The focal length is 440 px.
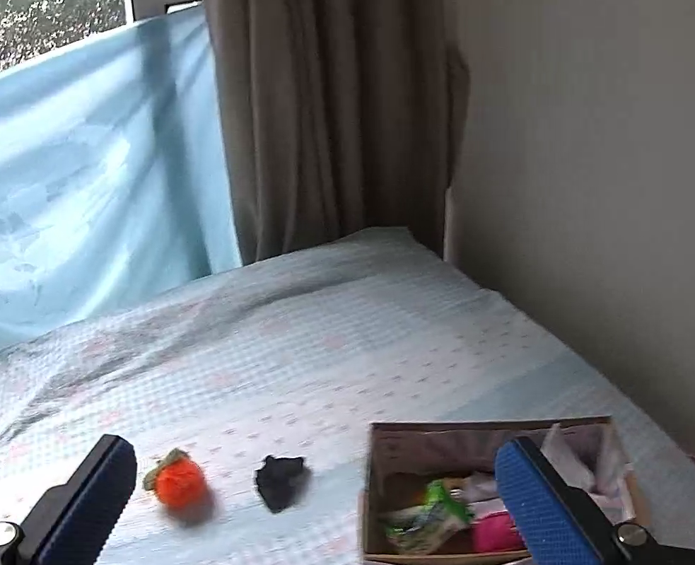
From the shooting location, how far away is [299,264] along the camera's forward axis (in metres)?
0.901

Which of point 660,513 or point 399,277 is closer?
point 660,513

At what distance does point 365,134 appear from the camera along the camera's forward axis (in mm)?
1045

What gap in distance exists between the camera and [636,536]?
0.209 ft

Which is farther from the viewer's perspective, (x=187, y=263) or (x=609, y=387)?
(x=187, y=263)

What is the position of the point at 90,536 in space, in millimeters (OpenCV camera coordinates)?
(-57, 57, 73)

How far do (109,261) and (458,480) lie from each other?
978 mm

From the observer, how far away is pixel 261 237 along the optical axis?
3.284 ft

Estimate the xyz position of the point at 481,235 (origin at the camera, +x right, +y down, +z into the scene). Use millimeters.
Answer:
(339, -123, 1062)

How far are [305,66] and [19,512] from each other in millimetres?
984

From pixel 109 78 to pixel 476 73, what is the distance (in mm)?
851

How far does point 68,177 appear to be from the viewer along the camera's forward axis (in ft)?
2.868

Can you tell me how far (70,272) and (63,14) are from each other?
67.3 cm

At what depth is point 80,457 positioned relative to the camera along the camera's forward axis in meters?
0.545

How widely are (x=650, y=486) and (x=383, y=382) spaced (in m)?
0.459

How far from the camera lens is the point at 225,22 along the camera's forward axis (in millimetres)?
744

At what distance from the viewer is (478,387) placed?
65.5 cm

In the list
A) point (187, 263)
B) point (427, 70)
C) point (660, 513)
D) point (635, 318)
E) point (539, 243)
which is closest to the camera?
point (660, 513)

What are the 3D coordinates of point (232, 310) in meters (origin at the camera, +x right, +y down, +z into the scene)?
(-0.218, 0.053, 0.808)

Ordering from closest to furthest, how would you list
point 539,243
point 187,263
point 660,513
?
point 660,513, point 539,243, point 187,263

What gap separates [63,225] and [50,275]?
14.2 centimetres

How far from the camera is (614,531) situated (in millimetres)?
67

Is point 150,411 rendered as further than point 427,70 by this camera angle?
No
